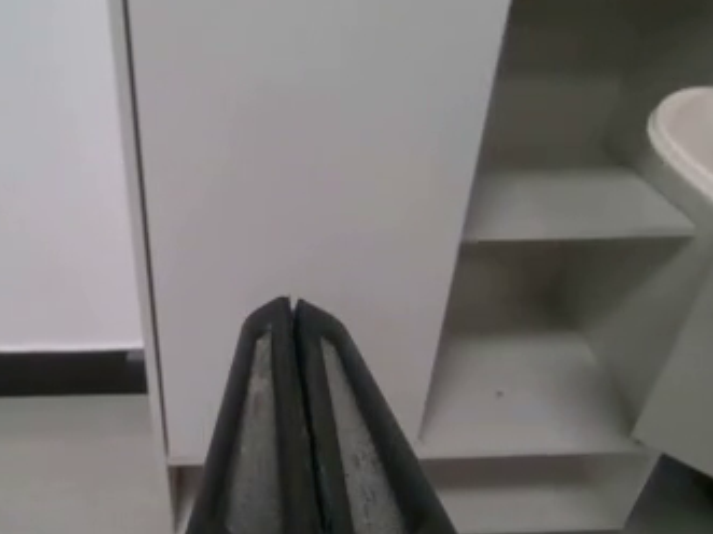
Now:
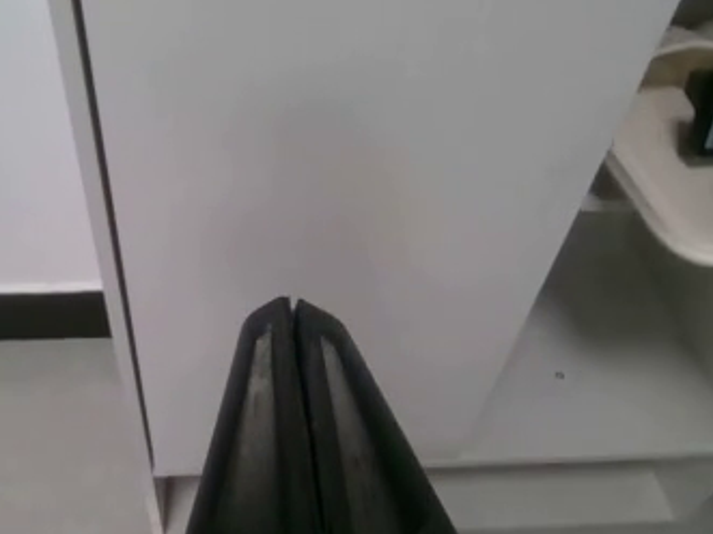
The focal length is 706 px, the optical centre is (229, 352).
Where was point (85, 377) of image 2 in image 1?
[111, 421]
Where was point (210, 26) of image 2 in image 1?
[220, 101]
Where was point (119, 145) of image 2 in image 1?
[162, 177]
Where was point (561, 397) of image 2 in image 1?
[498, 407]
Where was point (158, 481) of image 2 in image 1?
[171, 472]
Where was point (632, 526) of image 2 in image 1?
[577, 533]
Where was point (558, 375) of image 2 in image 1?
[496, 393]
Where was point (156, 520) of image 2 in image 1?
[173, 513]
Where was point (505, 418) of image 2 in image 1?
[453, 423]
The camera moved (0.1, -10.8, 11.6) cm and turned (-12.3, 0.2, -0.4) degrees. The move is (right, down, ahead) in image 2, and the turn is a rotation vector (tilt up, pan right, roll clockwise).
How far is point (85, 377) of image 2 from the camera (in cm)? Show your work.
Same point in image 1: (111, 421)
Lens distortion: small
Corrected for the turn = (111, 421) rotated by (12.3, -0.2, 0.4) degrees = (108, 268)
Shift in y = 268 - 377 = -109 px
Pixels from centre = 268 - 352 = -84 px
Depth = (focal length * move down - pixels from centre * move ahead) / shift = (706 * (-10.8) - (-84) * 11.6) / (-109) = (-7624.8 - (-974.4)) / (-109) = -6650.4 / (-109) = 61.0 cm
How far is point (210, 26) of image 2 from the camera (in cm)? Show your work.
Same point in image 1: (220, 101)
Lens distortion: small
Corrected for the turn = (220, 101) rotated by (12.3, -0.2, 0.4) degrees = (219, -87)
Shift in y = -87 - 26 = -113 px
Pixels from centre = -87 - 352 = -439 px
Depth = (focal length * move down - pixels from centre * move ahead) / shift = (706 * (-10.8) - (-439) * 11.6) / (-113) = (-7624.8 - (-5092.4)) / (-113) = -2532.4 / (-113) = 22.4 cm
